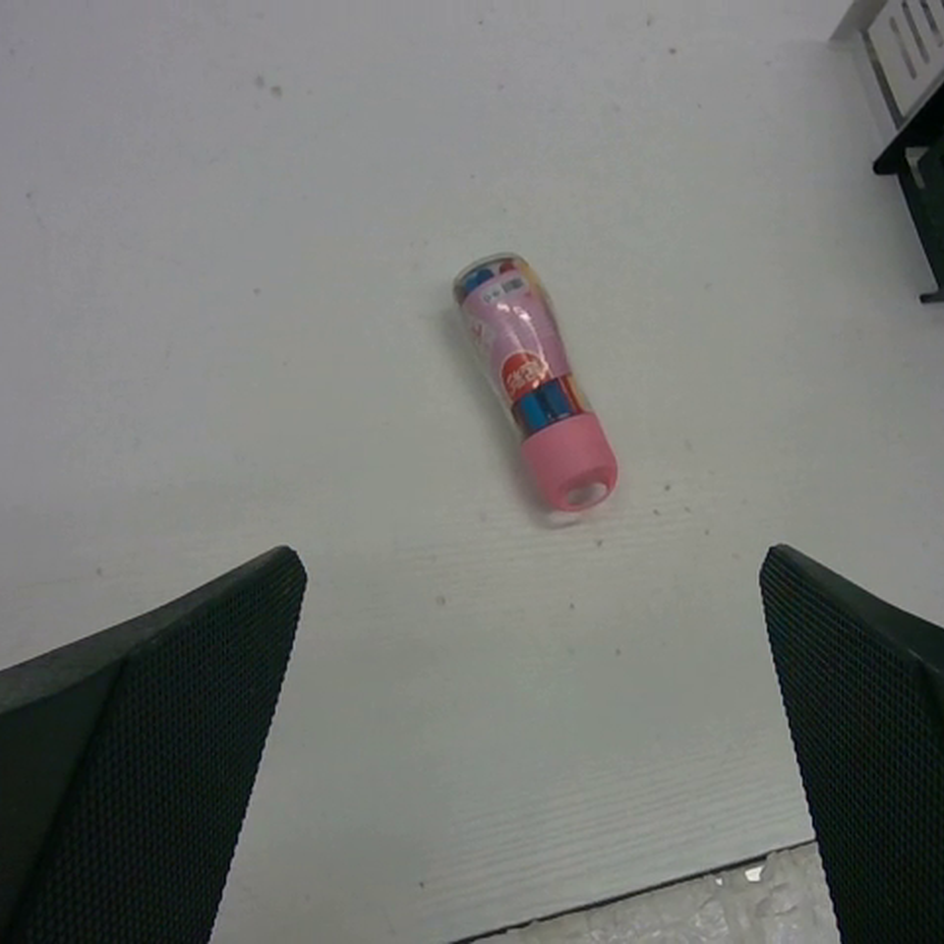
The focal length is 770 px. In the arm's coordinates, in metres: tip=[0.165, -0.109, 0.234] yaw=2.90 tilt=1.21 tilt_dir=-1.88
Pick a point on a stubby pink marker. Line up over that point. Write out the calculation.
Stubby pink marker: at (535, 402)
Going straight down, the gripper lands at: (453, 702)
Error right in the image ≈ 0.032 m
Error up in the image ≈ 0.139 m
Image right, in the arm's axes = (cos(yaw), sin(yaw)) = (cos(2.90), sin(2.90)) = (-0.971, 0.239)
Image up, in the arm's axes = (-sin(yaw), cos(yaw)) = (-0.239, -0.971)
Move = error right × image right + error up × image up = 0.032 × (-0.971, 0.239) + 0.139 × (-0.239, -0.971) = (-0.064, -0.127) m
New position = tip + move = (0.165, -0.109) + (-0.064, -0.127) = (0.101, -0.236) m
Length of the move = √((-0.064)² + (-0.127)²) = 0.142 m
Lined up to begin with (within 0.02 m)? 0.142 ≥ 0.02, so no
